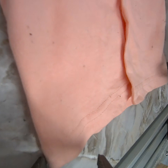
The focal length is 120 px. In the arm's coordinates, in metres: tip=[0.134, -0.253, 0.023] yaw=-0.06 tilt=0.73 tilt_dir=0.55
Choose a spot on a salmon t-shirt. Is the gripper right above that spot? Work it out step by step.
Salmon t-shirt: at (69, 69)
Where the gripper would land: (65, 159)
Gap right in the picture ≈ 0.004 m
Gap up in the picture ≈ 0.072 m
Picture right, in the arm's axes = (cos(yaw), sin(yaw)) = (cos(-0.06), sin(-0.06)) = (0.998, -0.060)
Picture up, in the arm's axes = (-sin(yaw), cos(yaw)) = (0.060, 0.998)
Move = gap right · picture right + gap up · picture up = 0.004 · (0.998, -0.060) + 0.072 · (0.060, 0.998) = (0.008, 0.072) m
Target = tip + move = (0.134, -0.253) + (0.008, 0.072) = (0.142, -0.181) m
Distance to move = √(0.008² + 0.072²) = 0.072 m
Lined up (within 0.02 m)? 0.072 ≥ 0.02, so no
